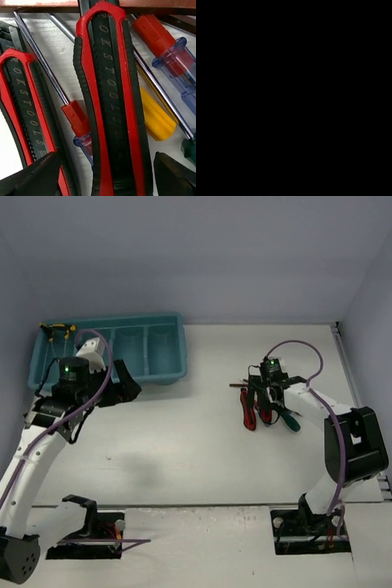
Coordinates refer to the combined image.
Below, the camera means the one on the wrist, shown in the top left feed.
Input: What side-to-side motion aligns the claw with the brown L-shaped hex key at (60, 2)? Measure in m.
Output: 0.025 left
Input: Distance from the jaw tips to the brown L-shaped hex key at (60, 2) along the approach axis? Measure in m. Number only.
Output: 0.050
